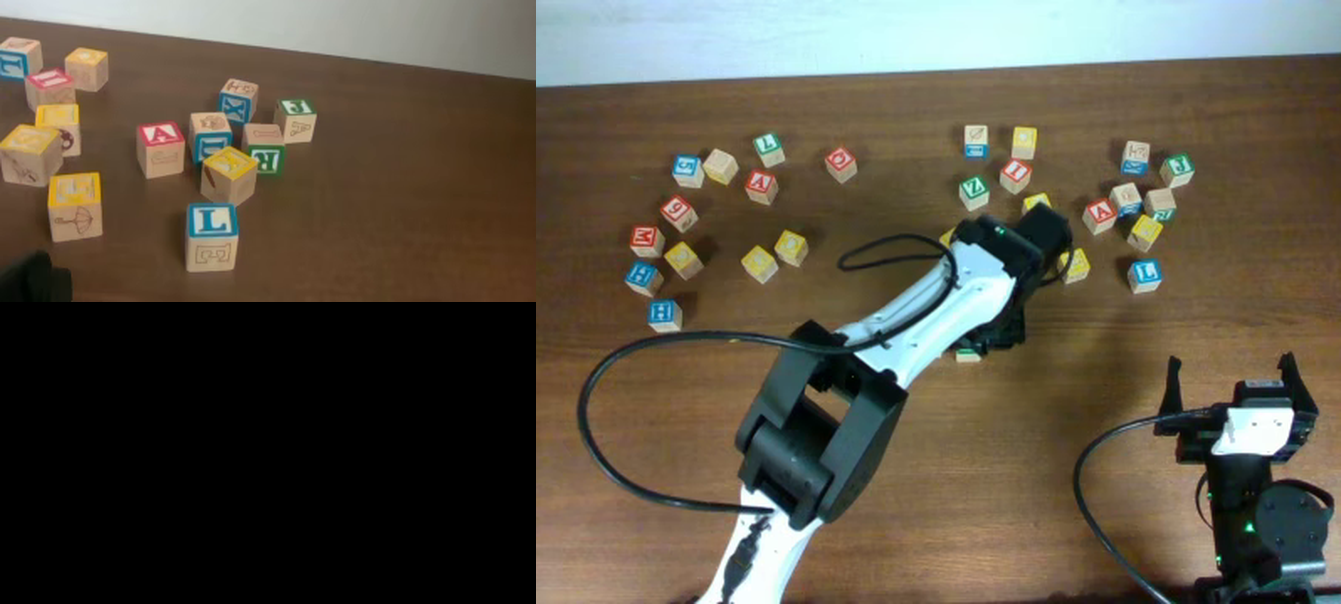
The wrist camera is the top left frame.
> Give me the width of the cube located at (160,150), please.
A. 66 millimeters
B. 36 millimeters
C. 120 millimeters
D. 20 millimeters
B
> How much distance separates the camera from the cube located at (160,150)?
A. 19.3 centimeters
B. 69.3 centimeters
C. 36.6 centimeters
C
